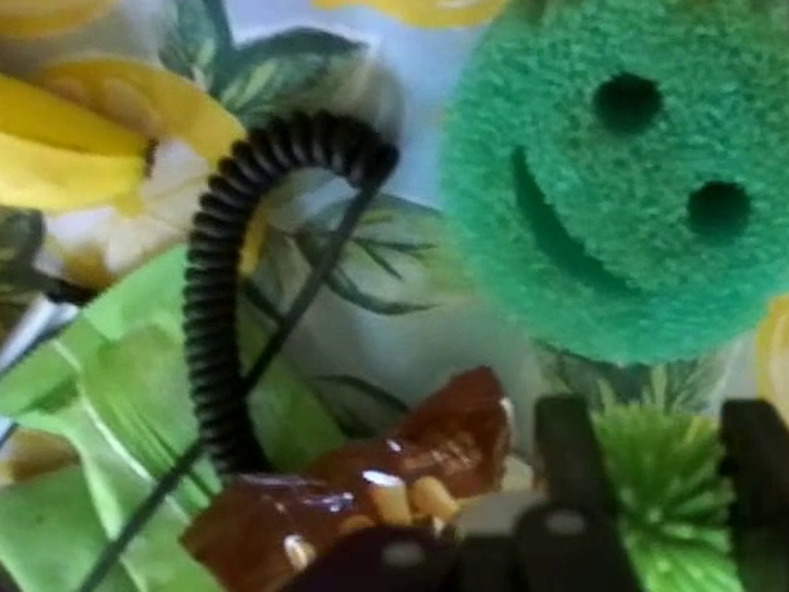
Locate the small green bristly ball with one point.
(675,518)
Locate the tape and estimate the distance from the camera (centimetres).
I can't spot any tape.
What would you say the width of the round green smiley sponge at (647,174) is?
Close to 9.8 cm.
